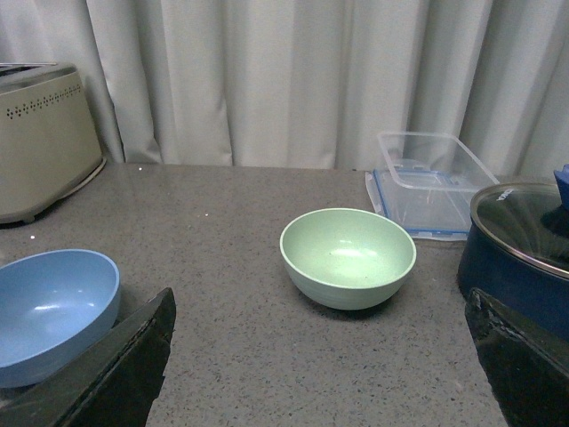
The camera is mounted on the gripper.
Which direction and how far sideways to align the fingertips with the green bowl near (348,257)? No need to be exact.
right by 7 cm

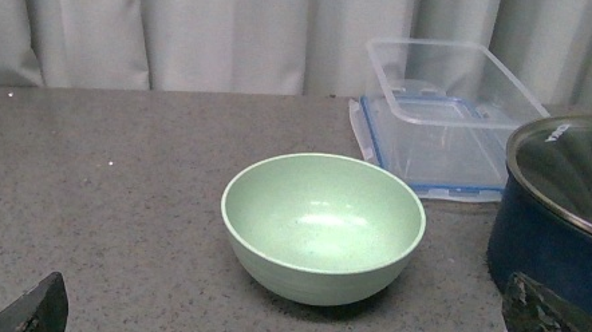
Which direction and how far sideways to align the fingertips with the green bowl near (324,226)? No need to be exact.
right by 6 cm

